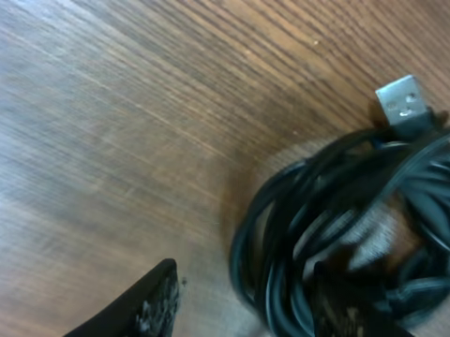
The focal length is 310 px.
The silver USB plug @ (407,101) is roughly 1.7 centimeters across.
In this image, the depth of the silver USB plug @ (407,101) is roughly 11.7 centimeters.
